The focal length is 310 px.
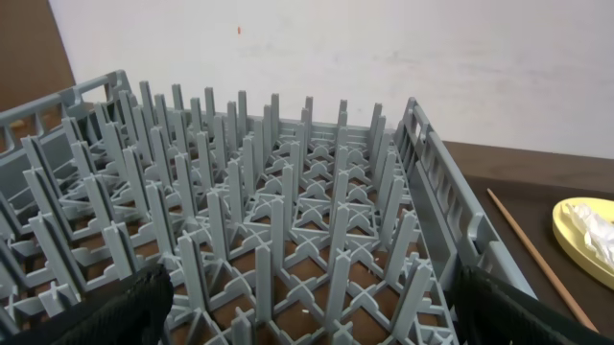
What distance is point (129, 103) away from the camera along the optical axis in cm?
49.3

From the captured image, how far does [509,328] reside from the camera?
0.069 metres

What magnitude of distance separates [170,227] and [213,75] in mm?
387

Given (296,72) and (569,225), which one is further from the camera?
(296,72)

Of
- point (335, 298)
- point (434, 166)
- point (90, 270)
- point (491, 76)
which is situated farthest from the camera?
point (491, 76)

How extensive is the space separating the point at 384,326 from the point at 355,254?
0.071 meters

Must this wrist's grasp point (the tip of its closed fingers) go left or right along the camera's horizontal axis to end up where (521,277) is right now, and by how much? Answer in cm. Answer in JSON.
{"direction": "right", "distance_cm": 13.1}

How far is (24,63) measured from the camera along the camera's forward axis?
0.529 meters

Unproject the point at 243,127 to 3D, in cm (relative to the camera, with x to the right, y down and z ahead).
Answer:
(-10.9, -7.4, 51.6)

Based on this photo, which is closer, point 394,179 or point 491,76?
point 394,179

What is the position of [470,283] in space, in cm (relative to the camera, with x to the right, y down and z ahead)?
(4.5, 3.1, 8.6)

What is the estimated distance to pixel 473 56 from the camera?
1.715ft

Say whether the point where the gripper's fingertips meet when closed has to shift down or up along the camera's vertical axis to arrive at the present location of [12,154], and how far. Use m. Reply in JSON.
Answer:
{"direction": "up", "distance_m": 0.054}

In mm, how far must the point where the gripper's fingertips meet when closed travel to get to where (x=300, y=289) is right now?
184

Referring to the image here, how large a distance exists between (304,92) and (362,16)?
161 mm

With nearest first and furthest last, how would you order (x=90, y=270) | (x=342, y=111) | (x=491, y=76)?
(x=90, y=270) < (x=342, y=111) < (x=491, y=76)

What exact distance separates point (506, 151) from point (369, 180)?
323mm

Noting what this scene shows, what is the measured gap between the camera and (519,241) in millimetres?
360

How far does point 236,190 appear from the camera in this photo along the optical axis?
31.4cm

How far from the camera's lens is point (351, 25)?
52.2 cm

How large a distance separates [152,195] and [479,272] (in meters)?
0.250

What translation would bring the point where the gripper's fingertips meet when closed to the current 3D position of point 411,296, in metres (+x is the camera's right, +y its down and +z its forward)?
(0.072, 0.052, 0.121)

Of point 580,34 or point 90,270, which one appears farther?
point 580,34

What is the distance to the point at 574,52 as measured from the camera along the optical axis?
0.503 m

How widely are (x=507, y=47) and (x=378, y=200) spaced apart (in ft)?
1.208

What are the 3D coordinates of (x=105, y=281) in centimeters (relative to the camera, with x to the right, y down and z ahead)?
(-17.5, 9.3, 26.4)

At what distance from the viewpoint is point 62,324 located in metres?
0.060
